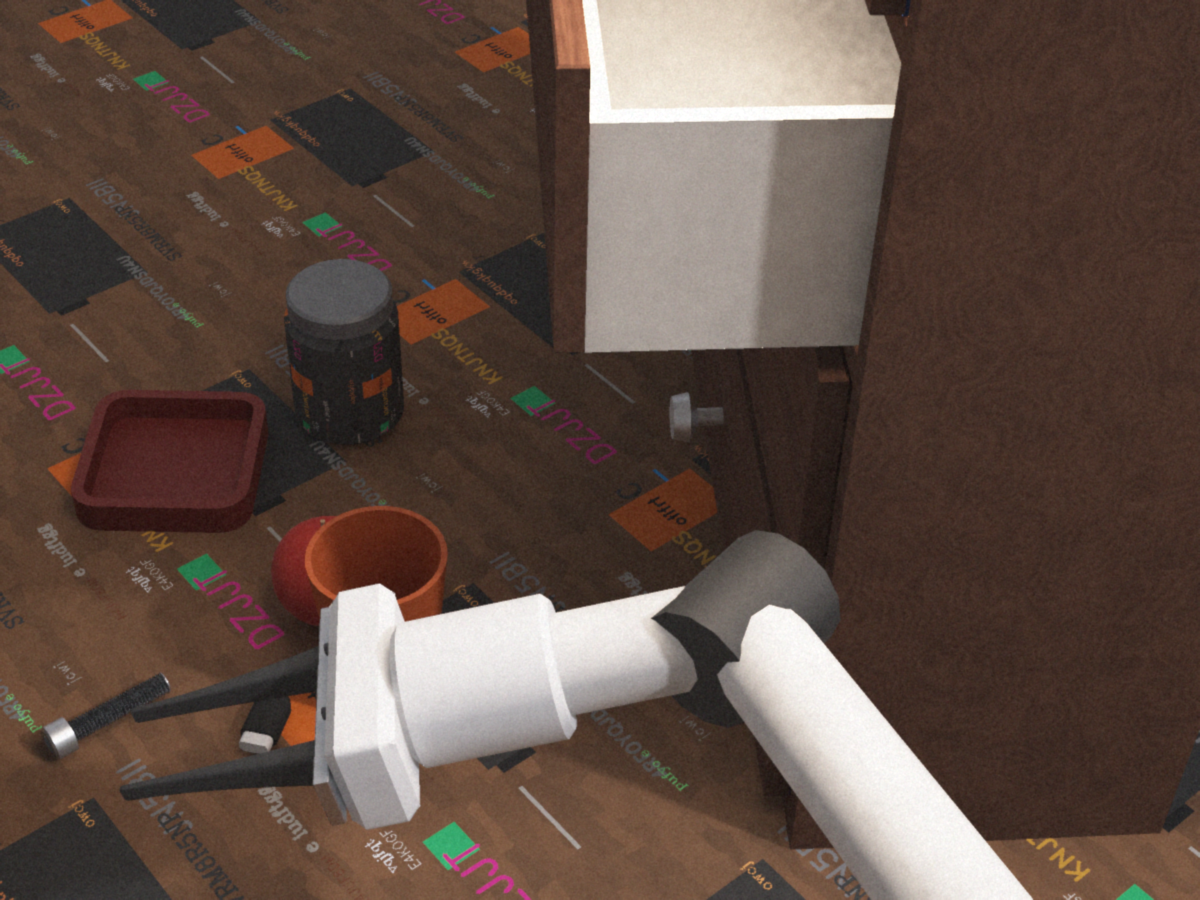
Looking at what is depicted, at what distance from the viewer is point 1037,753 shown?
87.4cm

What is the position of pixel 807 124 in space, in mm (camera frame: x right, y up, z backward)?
(73, 115, -656)

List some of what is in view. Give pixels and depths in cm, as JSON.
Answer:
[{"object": "bolt", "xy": [102, 715], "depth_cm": 95.0}, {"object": "plug", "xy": [264, 724], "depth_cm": 94.8}]

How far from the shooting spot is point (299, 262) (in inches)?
49.38

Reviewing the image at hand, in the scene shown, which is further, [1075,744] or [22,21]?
[22,21]

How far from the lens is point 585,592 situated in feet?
3.402

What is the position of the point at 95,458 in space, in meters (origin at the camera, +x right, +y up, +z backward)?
(-0.295, -0.005, -1.088)

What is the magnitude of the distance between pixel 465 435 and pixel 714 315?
1.442ft

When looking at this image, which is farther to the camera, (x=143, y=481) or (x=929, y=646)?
(x=143, y=481)

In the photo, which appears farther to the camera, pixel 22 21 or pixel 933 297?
pixel 22 21

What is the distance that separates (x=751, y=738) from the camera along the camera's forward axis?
0.964 meters

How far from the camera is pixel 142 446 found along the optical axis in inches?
43.79

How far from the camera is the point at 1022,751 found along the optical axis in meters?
0.873

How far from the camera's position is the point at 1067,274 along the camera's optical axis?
680 millimetres

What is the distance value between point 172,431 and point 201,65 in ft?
1.400

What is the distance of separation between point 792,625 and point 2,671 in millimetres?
498

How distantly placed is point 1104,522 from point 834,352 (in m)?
0.136

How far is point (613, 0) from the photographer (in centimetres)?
91.4
